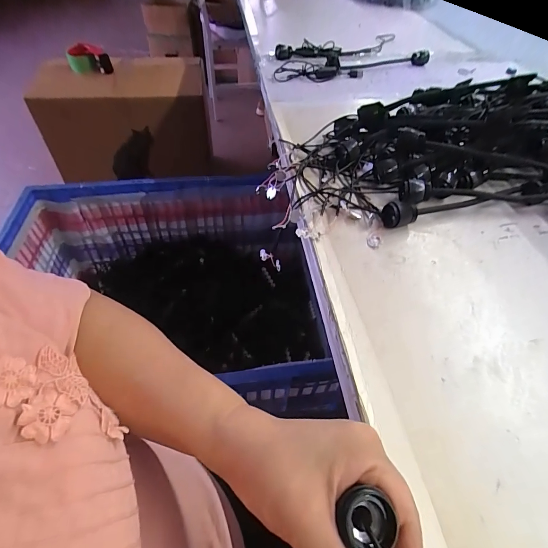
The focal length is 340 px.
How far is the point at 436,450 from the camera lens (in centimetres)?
23.5

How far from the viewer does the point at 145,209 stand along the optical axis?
1.020 meters

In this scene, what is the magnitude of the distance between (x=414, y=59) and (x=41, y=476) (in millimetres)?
892

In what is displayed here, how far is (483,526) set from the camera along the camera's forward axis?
20.6cm

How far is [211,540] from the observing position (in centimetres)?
27.7

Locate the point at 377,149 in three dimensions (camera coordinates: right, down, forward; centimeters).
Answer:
(14.4, -17.3, 47.5)

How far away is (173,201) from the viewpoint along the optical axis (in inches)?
40.61

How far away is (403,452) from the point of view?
0.774 feet

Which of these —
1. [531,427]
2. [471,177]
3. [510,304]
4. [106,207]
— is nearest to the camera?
[531,427]

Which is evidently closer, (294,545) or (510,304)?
(294,545)

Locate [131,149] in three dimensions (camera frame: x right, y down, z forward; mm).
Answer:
(-577, -504, 1386)

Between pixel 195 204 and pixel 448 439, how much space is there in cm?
93.7

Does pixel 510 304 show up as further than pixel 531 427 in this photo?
Yes

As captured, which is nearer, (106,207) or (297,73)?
(297,73)

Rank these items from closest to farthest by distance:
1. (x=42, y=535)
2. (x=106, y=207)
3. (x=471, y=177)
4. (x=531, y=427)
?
(x=42, y=535), (x=531, y=427), (x=471, y=177), (x=106, y=207)

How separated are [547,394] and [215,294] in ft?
2.786

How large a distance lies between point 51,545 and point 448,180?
472mm

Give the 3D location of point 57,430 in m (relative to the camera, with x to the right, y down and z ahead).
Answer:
(-0.106, 0.077, 0.168)

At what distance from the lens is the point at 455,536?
20.5cm

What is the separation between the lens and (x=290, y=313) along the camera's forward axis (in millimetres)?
1027

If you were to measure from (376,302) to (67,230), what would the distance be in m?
1.001

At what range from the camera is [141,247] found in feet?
3.688

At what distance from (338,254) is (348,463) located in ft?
0.710
